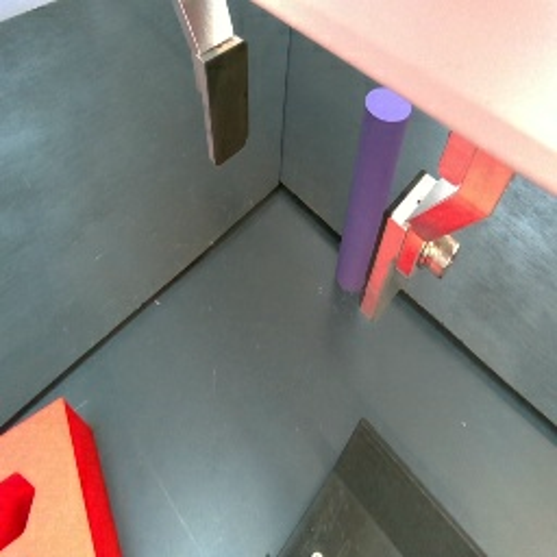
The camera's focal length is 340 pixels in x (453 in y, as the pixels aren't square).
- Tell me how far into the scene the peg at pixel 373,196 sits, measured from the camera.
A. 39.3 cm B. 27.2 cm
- B
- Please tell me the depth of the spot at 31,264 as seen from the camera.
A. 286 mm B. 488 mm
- A
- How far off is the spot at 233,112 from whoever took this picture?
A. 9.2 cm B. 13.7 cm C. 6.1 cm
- B
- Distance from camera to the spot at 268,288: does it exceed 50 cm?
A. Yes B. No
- B
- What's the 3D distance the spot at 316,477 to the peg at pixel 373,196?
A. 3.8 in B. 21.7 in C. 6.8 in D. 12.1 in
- C
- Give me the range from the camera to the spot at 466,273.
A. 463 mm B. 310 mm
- B
